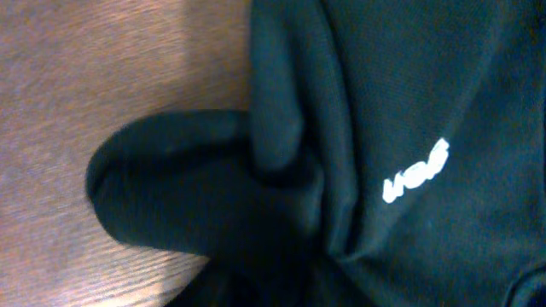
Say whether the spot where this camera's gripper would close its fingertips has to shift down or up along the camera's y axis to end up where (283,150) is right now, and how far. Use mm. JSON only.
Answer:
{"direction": "up", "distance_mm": 36}

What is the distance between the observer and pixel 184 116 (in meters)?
0.109

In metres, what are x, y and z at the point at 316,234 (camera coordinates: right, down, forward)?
(0.017, 0.031, 0.104)

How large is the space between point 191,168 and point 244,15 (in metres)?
0.065

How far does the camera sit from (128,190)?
4.07 inches

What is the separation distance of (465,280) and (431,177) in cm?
5.1

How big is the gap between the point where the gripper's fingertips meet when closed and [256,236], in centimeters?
0.8

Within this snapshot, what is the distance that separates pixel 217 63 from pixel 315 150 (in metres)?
0.053

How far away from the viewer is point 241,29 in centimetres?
11.3

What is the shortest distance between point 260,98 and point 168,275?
0.280 ft

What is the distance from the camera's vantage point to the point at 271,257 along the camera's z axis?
97 millimetres

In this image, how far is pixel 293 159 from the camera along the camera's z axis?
105mm

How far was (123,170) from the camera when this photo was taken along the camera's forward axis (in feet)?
0.348

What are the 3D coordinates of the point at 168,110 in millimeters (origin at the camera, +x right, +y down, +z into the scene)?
(-42, -17, 114)

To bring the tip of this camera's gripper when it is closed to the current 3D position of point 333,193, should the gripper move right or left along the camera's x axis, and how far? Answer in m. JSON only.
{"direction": "right", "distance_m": 0.024}

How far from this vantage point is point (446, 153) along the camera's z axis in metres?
0.115

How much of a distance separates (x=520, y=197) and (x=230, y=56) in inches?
5.43

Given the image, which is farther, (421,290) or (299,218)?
(421,290)

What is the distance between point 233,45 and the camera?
0.113 meters

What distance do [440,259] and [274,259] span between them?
77 millimetres

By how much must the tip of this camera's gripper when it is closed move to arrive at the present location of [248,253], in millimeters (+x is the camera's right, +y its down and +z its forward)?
(-7, 1, 3)

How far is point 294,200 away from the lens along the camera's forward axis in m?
0.101

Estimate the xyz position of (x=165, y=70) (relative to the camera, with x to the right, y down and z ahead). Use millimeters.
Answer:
(-43, -34, 112)
